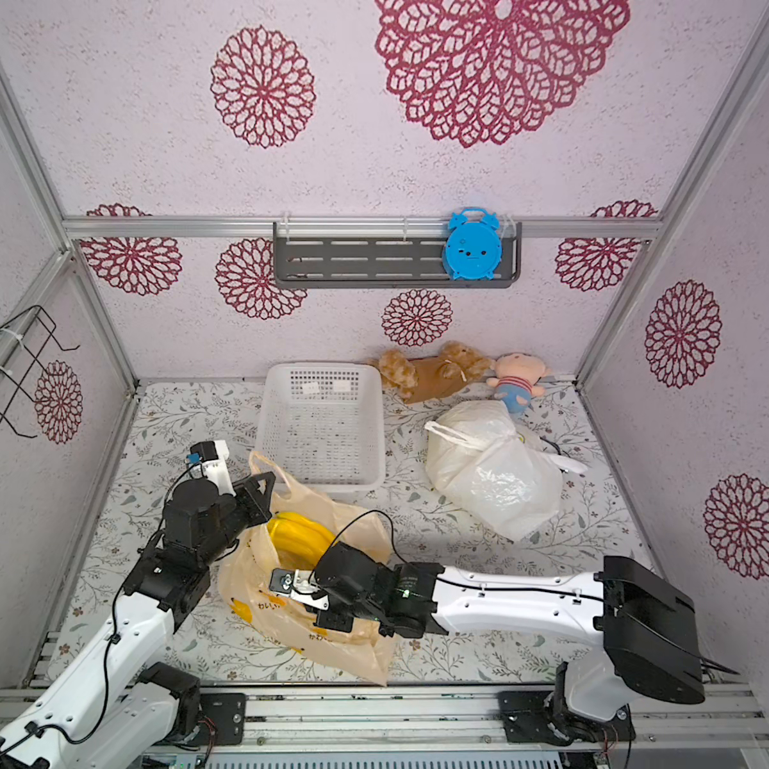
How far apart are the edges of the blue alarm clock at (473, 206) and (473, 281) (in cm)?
15.6
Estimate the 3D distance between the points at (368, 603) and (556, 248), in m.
0.844
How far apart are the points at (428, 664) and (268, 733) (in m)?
0.282
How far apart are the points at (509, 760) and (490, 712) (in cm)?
6.9
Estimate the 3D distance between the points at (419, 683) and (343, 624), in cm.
21.1
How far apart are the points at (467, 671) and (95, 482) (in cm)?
88.1
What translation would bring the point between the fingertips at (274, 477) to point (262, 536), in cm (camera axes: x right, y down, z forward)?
-1.6, 9.3, -2.5
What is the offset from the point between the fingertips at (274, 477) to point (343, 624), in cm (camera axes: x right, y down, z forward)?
11.3, 20.8, -8.5
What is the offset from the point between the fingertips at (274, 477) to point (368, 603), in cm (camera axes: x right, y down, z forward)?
14.1, 13.4, -20.4
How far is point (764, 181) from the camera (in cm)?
74.8
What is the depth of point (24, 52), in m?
0.742
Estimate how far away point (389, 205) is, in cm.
93.3
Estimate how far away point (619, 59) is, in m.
0.755
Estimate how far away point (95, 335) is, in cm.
112.0
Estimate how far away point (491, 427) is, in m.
0.950
